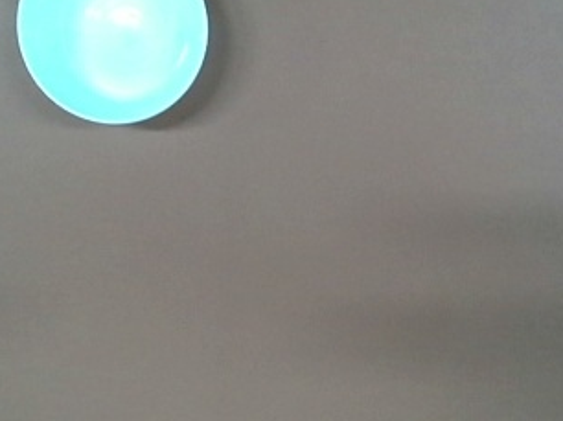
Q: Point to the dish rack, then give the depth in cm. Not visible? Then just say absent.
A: absent
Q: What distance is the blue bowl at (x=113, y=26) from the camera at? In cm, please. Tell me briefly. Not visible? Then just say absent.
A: Depth: 47.9 centimeters.
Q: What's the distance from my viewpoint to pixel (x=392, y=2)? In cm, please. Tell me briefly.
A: About 48.2 centimeters.
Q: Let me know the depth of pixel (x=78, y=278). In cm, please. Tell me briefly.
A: Close to 51.7 centimeters.
